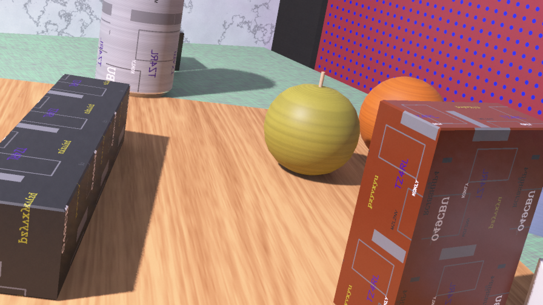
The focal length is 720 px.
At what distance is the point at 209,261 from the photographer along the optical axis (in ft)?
1.149

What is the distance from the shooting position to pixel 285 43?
70.73 inches

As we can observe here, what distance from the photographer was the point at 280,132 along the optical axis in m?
0.467

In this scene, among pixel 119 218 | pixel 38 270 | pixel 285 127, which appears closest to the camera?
pixel 38 270

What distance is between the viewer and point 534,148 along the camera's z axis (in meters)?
0.307

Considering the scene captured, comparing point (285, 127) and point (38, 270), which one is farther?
point (285, 127)

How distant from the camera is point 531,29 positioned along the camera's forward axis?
2.391 feet

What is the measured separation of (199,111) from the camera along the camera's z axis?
0.594 metres

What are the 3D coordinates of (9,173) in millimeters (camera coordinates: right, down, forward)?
(-110, 9, 305)

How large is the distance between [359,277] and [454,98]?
0.538m

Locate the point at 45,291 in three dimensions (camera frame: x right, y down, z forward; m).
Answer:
(-0.091, 0.056, 0.292)

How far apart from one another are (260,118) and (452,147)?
0.337 meters

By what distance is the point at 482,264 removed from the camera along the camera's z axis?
1.043 feet

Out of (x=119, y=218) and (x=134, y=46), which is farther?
(x=134, y=46)

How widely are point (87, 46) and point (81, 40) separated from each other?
0.099 ft

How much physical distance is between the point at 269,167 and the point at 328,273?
0.476 ft

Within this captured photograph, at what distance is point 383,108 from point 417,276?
0.232 feet

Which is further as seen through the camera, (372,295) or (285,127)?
(285,127)

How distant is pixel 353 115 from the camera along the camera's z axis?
1.556ft

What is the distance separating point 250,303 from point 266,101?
366 mm

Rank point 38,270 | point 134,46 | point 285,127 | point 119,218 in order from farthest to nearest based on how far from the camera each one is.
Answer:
point 134,46 > point 285,127 > point 119,218 > point 38,270

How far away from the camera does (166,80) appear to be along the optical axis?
609mm

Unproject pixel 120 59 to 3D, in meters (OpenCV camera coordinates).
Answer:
(-0.123, -0.076, 0.587)
